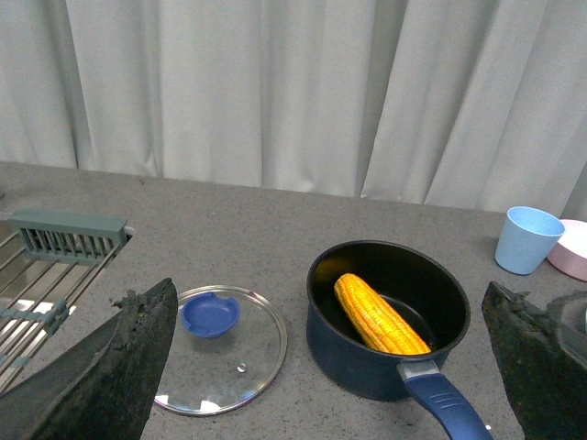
the cup at (533, 231) vs the corn, which is further away -> cup
Check the length of the cup at (533, 231). Report lengths in cm. -> 11
i need the depth for the pot
Report lengths in cm. -> 45
